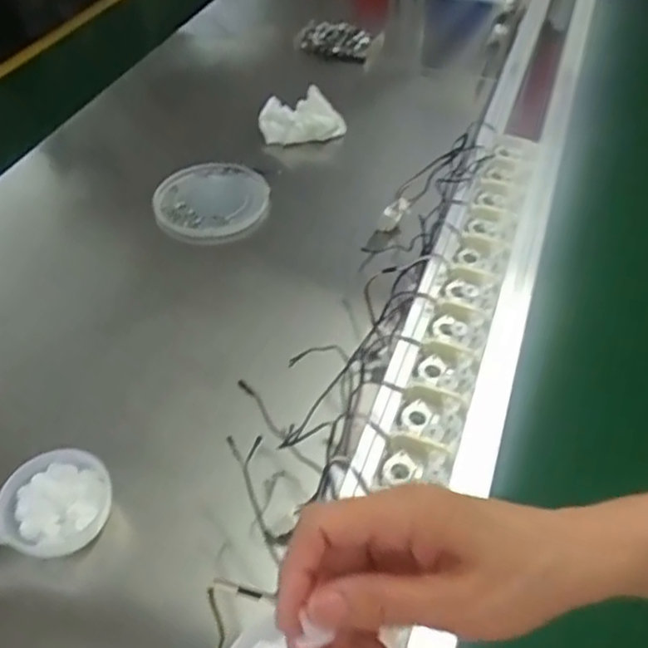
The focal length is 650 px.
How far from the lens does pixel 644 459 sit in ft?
1.573

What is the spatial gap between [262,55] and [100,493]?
121.1 cm

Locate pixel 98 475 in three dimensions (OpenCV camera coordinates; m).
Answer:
(-0.213, 0.143, 0.617)

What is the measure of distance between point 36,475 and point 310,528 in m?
0.441

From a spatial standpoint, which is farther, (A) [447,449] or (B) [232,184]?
(B) [232,184]

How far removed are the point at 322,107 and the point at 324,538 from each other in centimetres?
98.1

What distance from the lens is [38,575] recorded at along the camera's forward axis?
60.8 centimetres

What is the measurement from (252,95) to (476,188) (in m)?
1.101

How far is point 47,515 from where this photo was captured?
1.964ft

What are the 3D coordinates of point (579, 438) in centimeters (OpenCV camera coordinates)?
(19.4, 8.7, 49.7)

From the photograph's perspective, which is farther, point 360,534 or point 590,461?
point 590,461

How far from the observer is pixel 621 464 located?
49.0 centimetres

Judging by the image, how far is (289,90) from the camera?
1565mm

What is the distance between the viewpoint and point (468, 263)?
25.22 inches

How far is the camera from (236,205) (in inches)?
38.55

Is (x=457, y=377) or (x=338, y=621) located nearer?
(x=338, y=621)

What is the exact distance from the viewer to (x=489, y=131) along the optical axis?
79.2 cm

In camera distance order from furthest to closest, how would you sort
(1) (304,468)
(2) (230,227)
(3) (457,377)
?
(2) (230,227) > (1) (304,468) > (3) (457,377)

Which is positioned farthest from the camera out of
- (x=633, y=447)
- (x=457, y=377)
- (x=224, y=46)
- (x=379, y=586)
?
(x=224, y=46)

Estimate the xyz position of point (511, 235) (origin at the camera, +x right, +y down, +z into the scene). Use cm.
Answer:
(19.3, -9.1, 67.5)

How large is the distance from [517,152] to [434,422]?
410mm

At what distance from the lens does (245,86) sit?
1684mm

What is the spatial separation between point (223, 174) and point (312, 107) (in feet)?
0.793
